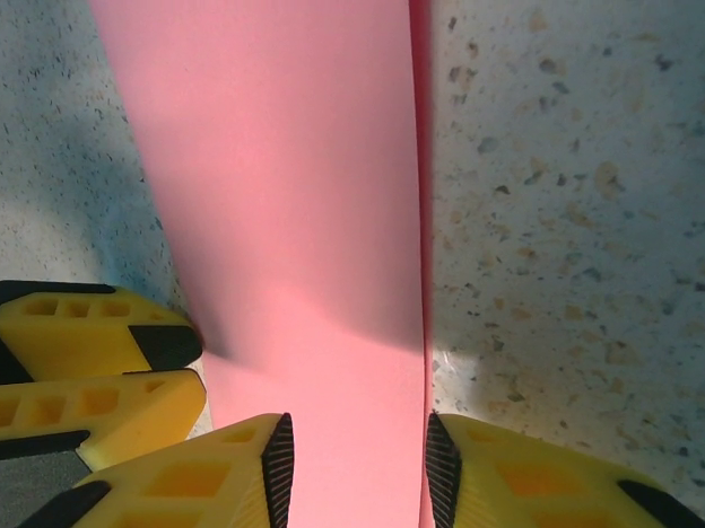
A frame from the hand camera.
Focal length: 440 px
Taking depth into account, what's the distance between the surface at x=135, y=45 and the surface at x=188, y=260?
68 mm
Taking depth into account, what's the distance between the surface at x=59, y=445 and the surface at x=94, y=296?
66 mm
Taking depth into account, what's the distance between the surface at x=200, y=458 and the surface at x=458, y=144?
69 mm
Which one is less deep in the scene, the surface at x=200, y=458 or the surface at x=94, y=296?
the surface at x=200, y=458
How far does the camera sit from the surface at x=458, y=144?
80 mm
In terms of distance from the camera, does the surface at x=188, y=260 exceed the surface at x=59, y=445? (Y/N)
Y
